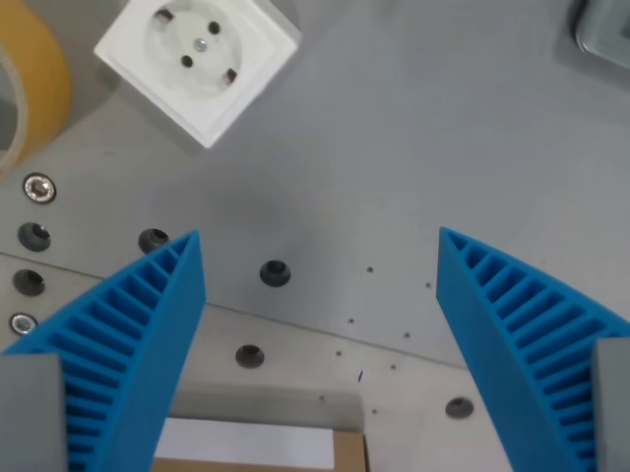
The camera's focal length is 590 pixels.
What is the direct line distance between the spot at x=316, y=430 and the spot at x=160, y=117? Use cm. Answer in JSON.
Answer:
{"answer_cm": 21.9}
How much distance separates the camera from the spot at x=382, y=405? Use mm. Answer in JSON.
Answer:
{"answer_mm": 388}
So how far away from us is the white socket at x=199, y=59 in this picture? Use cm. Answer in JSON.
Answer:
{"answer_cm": 26.3}
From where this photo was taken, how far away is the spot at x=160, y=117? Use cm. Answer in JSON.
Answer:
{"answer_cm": 30.7}
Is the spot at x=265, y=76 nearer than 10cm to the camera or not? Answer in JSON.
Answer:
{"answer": false}
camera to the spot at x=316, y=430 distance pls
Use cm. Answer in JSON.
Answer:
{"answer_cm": 38.9}
